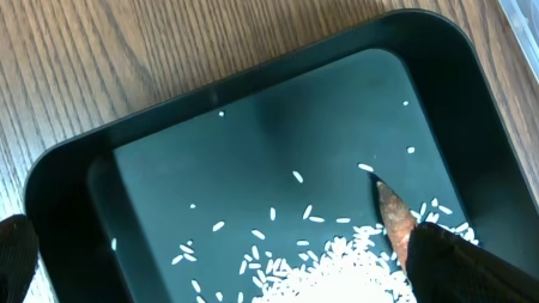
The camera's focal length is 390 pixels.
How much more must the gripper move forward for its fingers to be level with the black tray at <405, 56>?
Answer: That'd be 0.100 metres.
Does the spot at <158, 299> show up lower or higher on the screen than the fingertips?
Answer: In the photo, the spot at <158, 299> appears lower than the fingertips.
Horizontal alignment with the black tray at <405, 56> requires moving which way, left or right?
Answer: Right.
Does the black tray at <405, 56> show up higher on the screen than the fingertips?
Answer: Yes.
